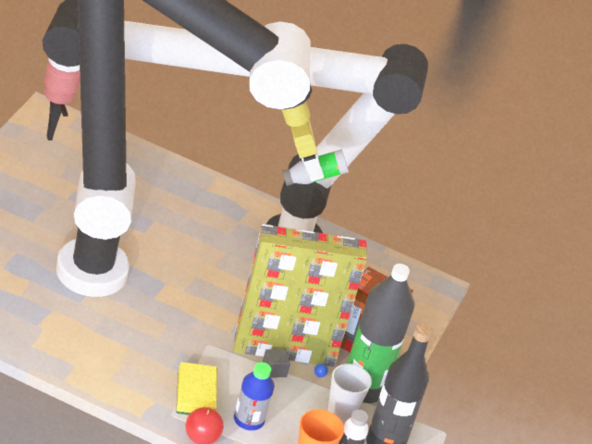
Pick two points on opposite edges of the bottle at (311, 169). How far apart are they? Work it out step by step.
Physical size ≈ 11.9 cm
Endpoints: (284, 178), (345, 160)
Size in the image = √((345 - 284)² + (178 - 160)²) = 64 px
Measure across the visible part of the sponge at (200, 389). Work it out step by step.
Physical size ≈ 7.1 cm
Endpoints: (178, 388), (216, 390)
Size in the image = √((216 - 178)² + (390 - 388)²) = 38 px
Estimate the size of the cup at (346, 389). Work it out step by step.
Physical size ≈ 9.8 cm
Endpoints: (334, 413), (358, 366)
Size in the image = √((358 - 334)² + (413 - 366)²) = 53 px
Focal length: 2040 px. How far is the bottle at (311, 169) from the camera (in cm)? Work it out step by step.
Distance = focal length · physical size / size in the image = 2040 · 11.9 / 64 = 379.3 cm
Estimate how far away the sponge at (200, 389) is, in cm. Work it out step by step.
Distance = focal length · physical size / size in the image = 2040 · 7.1 / 38 = 381.2 cm
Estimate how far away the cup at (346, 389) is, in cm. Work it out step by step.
Distance = focal length · physical size / size in the image = 2040 · 9.8 / 53 = 377.2 cm
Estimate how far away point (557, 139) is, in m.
5.717
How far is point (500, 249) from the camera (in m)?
5.313
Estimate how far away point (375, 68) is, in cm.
384.0
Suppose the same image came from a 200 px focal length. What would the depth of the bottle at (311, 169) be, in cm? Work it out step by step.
Distance = focal length · physical size / size in the image = 200 · 11.9 / 64 = 37.2 cm
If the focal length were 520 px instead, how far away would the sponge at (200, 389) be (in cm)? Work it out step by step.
Distance = focal length · physical size / size in the image = 520 · 7.1 / 38 = 97.2 cm
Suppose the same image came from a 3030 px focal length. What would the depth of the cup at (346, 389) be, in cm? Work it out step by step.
Distance = focal length · physical size / size in the image = 3030 · 9.8 / 53 = 560.3 cm
